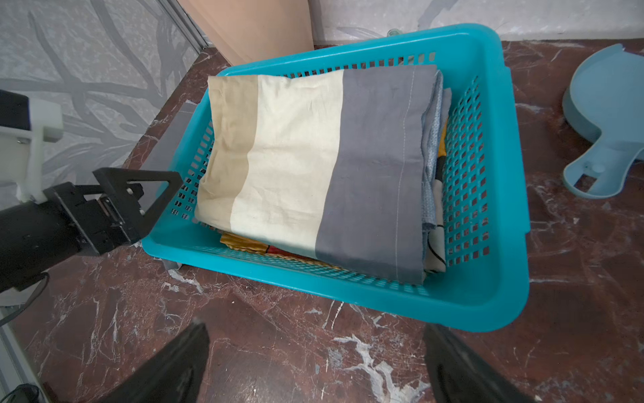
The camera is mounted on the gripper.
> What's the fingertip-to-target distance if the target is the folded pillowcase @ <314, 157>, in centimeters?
Estimated at 21.4cm.
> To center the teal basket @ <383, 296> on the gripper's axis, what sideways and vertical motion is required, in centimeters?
It's 4.8cm right and 4.2cm down.
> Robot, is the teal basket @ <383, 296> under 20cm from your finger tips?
yes
